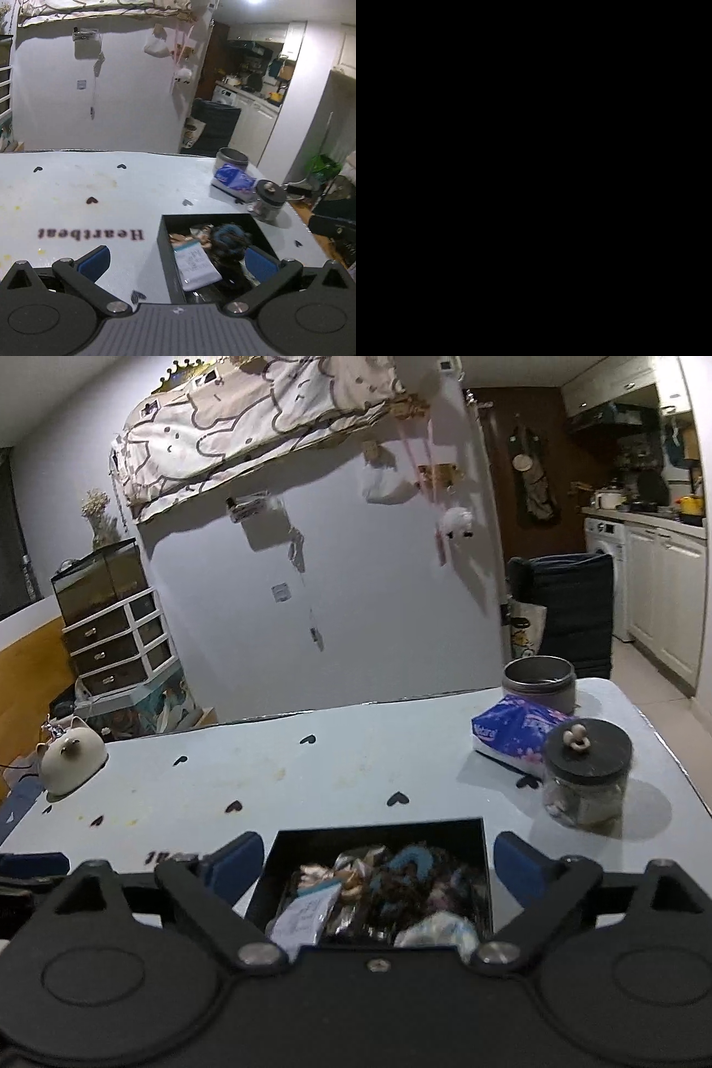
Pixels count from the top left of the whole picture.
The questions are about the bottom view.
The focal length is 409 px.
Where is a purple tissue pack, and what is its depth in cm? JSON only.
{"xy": [516, 729], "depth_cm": 47.8}
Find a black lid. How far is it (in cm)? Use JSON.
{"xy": [587, 778], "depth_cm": 35.4}
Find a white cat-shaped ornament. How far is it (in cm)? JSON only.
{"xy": [70, 762], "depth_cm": 67.0}
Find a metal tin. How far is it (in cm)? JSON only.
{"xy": [538, 679], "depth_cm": 57.7}
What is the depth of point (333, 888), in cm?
34.3
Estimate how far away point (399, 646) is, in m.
1.291
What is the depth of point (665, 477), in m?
1.819
